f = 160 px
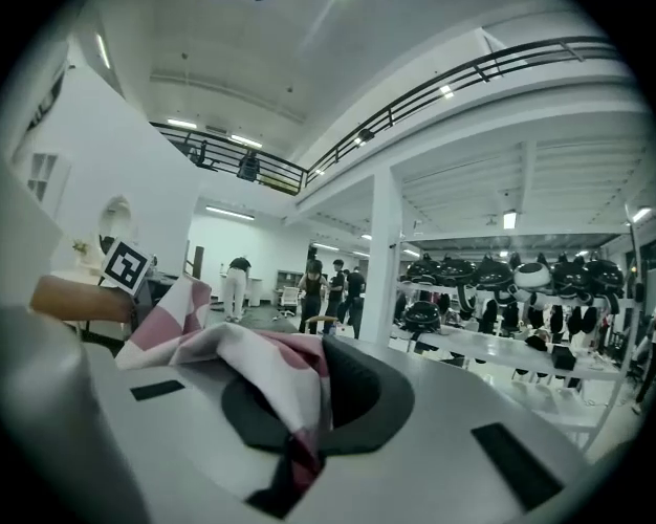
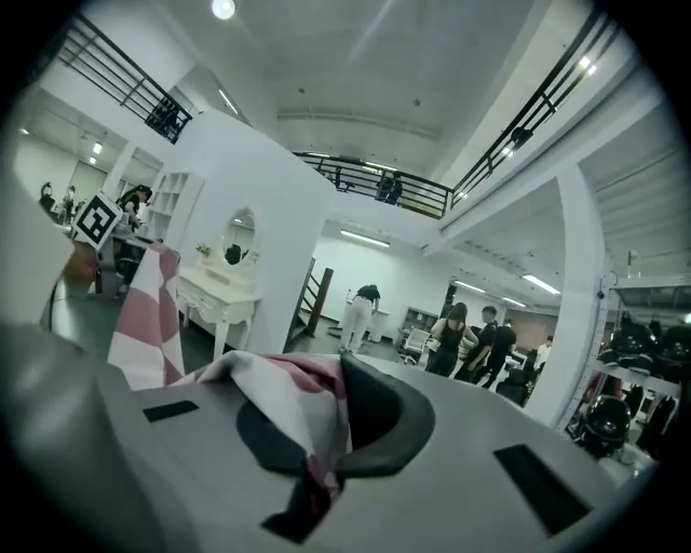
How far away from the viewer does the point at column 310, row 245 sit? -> About 1.53 metres
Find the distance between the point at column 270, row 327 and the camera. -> About 1.51 metres
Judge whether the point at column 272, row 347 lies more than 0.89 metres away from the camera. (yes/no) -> Yes
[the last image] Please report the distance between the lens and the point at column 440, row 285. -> About 3.94 metres
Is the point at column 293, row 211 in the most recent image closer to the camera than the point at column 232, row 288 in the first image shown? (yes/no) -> Yes
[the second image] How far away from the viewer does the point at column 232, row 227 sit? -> About 1.60 metres
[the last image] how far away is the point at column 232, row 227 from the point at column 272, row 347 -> About 1.37 metres
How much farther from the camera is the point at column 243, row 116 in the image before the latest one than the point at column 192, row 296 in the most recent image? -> 2.72 metres
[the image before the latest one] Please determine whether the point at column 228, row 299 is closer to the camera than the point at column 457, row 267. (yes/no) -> No
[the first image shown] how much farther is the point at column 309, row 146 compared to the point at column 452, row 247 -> About 2.74 metres
